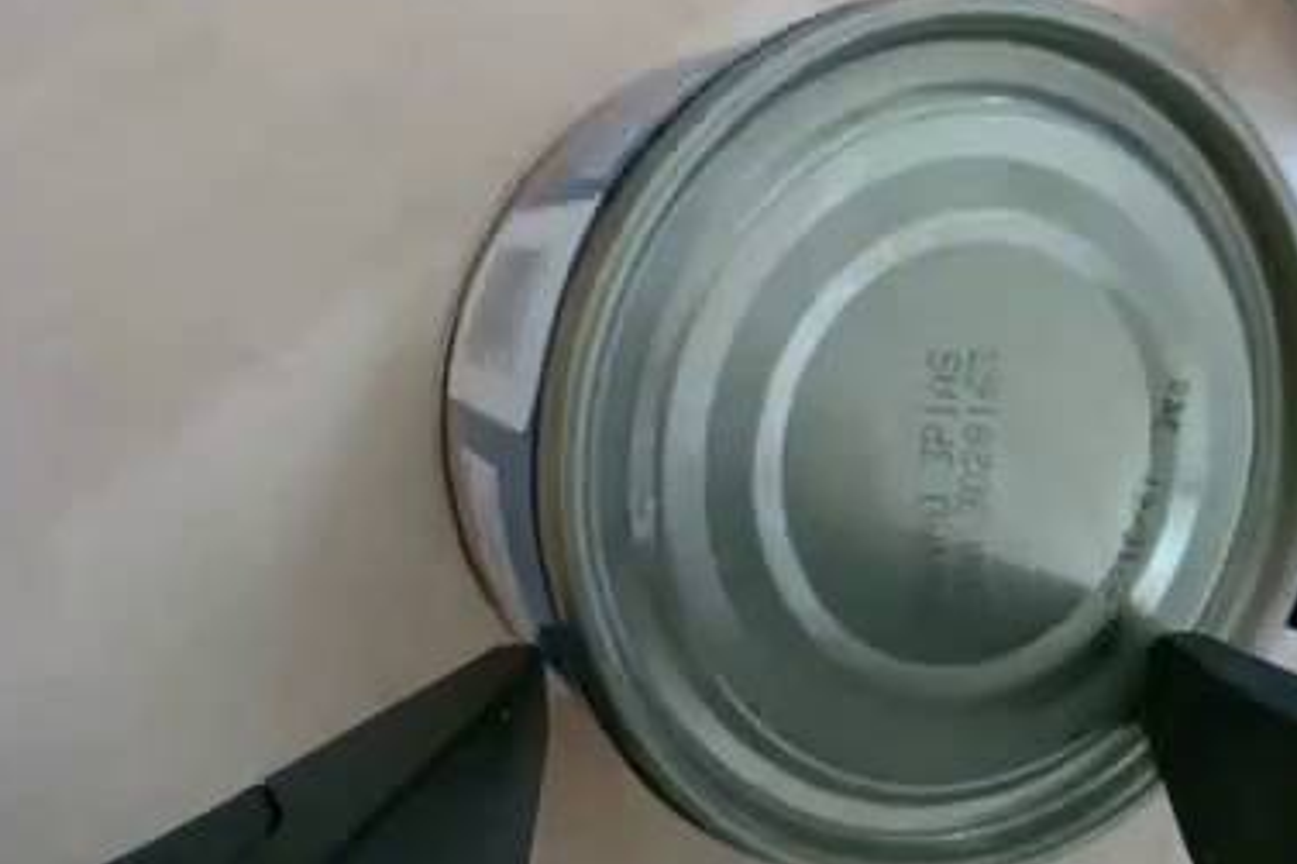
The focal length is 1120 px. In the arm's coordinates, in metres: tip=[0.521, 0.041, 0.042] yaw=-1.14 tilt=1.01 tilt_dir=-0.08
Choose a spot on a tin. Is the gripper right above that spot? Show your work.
Tin: at (889, 414)
Where the gripper would land: (845, 674)
Error right in the image ≈ -0.008 m (measured parallel to the ground, though from here the point appears right of the landing spot)
Error up in the image ≈ 0.019 m
Image right, in the arm's axes = (cos(yaw), sin(yaw)) = (cos(-1.14), sin(-1.14)) = (0.418, -0.909)
Image up, in the arm's axes = (-sin(yaw), cos(yaw)) = (0.909, 0.418)
Move = error right * image right + error up * image up = -0.008 * (0.418, -0.909) + 0.019 * (0.909, 0.418) = (0.014, 0.015) m
Target = tip + move = (0.521, 0.041) + (0.014, 0.015) = (0.535, 0.056) m
Distance to move = sqrt(0.014^2 + 0.015^2) = 0.021 m
Lined up (within 0.02 m)? 0.021 >= 0.02, so no
